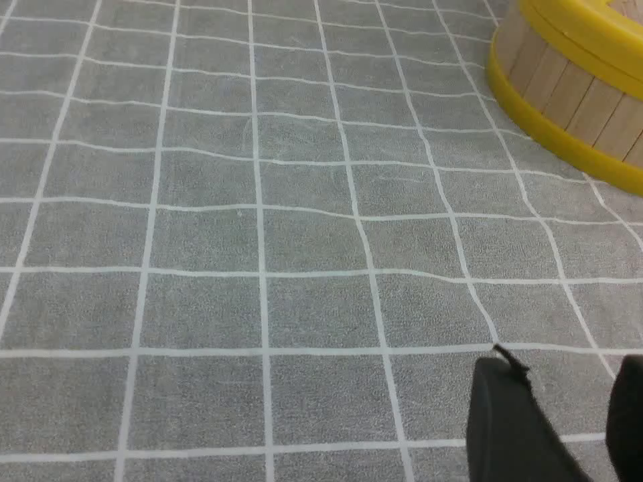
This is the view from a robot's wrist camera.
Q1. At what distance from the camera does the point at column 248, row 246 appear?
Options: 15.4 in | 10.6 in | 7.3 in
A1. 10.6 in

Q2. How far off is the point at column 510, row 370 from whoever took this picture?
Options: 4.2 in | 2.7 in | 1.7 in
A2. 4.2 in

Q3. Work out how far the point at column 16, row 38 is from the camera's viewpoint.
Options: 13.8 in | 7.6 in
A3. 13.8 in

